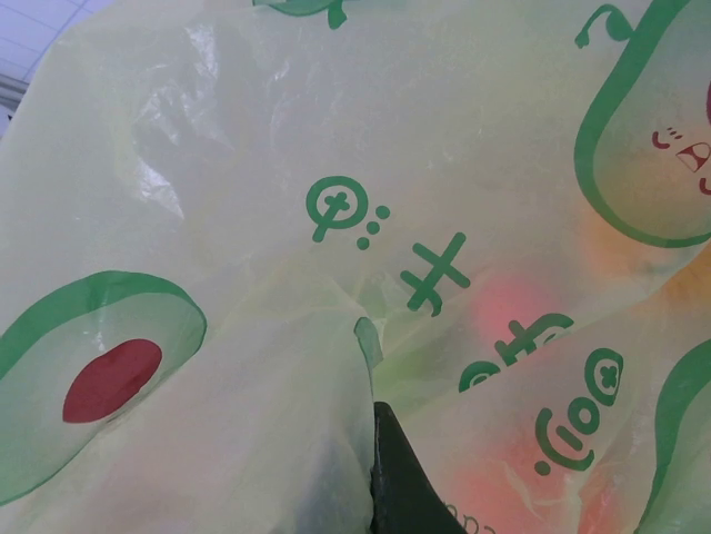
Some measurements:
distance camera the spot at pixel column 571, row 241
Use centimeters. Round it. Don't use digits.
nineteen centimetres
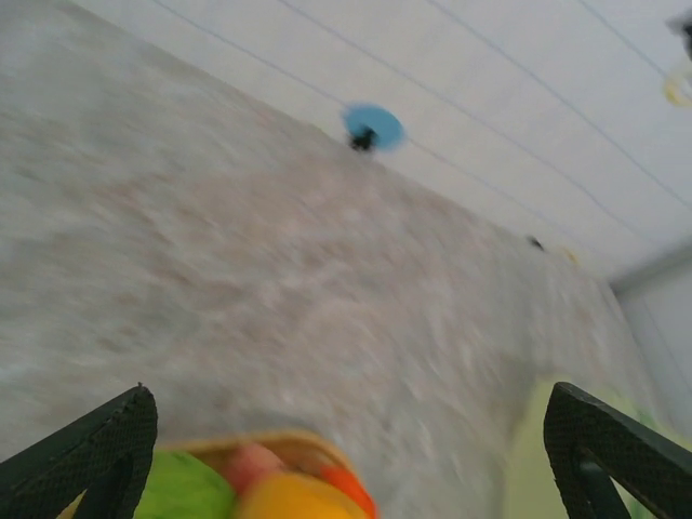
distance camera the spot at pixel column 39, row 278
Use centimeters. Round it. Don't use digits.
twenty-eight centimetres
